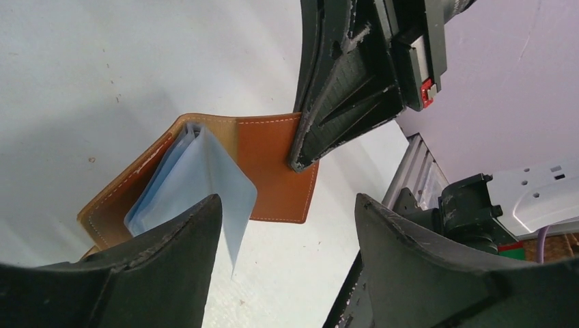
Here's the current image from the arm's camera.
Am I, at my fingertips, closer than 95 millimetres to the card holder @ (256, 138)?
Yes.
